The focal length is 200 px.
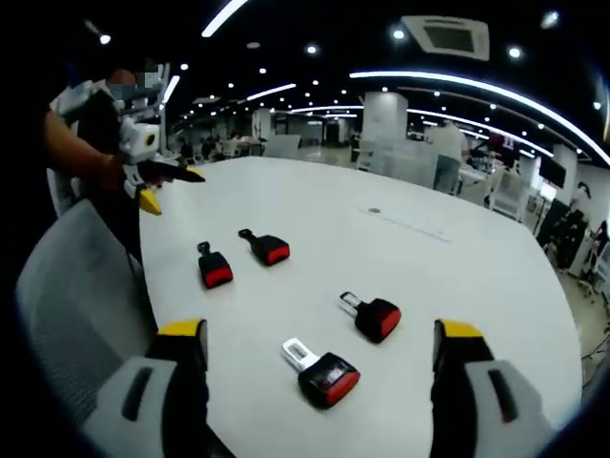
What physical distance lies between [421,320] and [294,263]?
0.763 ft

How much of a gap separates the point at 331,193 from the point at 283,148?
3.614 ft

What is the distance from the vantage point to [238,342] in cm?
20.7

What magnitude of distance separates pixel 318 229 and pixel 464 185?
2.641 m

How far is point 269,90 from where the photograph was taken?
4.714 metres

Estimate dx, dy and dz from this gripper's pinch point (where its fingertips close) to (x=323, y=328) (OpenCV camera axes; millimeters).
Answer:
(11, 57, 110)

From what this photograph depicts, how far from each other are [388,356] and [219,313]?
0.225 m

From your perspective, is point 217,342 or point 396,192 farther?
point 396,192

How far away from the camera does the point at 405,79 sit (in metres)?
3.235

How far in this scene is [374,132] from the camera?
4477 mm

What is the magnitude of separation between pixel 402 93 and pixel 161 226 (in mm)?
5770

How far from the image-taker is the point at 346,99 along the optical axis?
5040 mm

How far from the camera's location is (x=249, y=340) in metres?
0.211

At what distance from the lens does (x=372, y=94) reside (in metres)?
4.148

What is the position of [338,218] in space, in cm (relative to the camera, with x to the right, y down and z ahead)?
(7.5, -4.5, 54.4)

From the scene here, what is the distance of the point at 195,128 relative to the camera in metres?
5.184

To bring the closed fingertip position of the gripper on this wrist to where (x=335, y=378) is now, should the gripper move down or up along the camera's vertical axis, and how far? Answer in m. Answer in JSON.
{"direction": "down", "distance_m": 0.069}

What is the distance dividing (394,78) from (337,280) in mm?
5157

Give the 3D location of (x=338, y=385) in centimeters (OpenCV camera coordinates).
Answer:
(2.5, 13.7, 14.5)

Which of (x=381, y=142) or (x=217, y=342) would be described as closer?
(x=217, y=342)

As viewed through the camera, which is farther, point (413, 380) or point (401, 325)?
point (401, 325)

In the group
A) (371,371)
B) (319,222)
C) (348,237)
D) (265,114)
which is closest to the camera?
(371,371)

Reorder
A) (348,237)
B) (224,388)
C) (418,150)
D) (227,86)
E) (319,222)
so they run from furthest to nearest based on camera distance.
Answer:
(227,86)
(418,150)
(319,222)
(348,237)
(224,388)

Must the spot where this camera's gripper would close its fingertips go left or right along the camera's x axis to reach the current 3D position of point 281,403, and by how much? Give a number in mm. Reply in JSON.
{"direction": "left", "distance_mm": 33}

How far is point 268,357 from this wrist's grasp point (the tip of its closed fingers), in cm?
11.5

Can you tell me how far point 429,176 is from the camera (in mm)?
1021

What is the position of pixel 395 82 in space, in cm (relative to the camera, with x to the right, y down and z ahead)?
(202.7, -368.3, 353.7)
